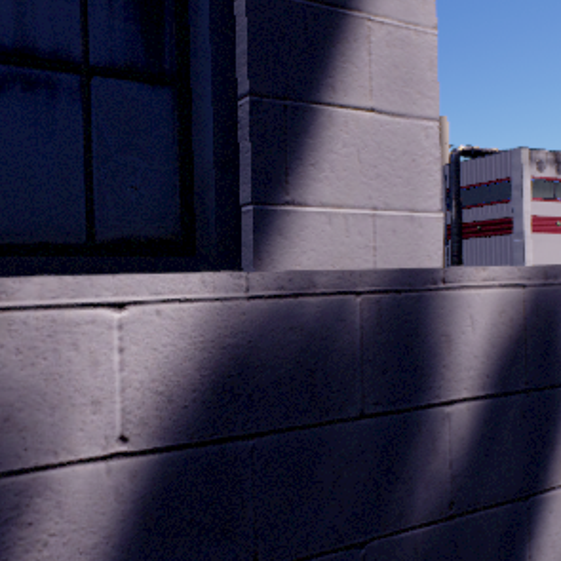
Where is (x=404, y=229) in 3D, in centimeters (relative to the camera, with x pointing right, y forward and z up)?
(26, 137, 11)

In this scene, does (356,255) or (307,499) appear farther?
(356,255)

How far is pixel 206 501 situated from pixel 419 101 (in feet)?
3.22

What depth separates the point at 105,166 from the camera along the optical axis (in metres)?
1.15

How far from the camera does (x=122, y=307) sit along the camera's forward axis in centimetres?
82

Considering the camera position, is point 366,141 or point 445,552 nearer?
point 445,552

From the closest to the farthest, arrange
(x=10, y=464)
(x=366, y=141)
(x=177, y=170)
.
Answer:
1. (x=10, y=464)
2. (x=177, y=170)
3. (x=366, y=141)

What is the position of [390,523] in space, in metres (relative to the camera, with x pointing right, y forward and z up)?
(0.18, 1.08, -0.42)

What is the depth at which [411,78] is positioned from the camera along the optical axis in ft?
4.57

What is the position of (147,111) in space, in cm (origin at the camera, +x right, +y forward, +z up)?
(-27, 119, 34)

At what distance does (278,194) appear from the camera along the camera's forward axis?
120 centimetres

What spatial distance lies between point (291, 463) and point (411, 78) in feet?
2.92

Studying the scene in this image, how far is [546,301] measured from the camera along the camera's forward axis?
131cm

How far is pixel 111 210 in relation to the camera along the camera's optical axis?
1.15 meters

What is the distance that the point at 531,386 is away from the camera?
1.28 metres

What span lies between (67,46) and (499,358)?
102 cm

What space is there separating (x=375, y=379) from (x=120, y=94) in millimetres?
720

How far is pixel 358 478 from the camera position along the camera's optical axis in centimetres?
104

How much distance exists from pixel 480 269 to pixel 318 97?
0.46m

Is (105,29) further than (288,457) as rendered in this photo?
Yes

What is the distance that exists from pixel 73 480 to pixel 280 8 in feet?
3.10

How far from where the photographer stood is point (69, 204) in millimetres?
1107

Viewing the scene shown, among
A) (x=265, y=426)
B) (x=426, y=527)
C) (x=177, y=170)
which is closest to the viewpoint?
(x=265, y=426)
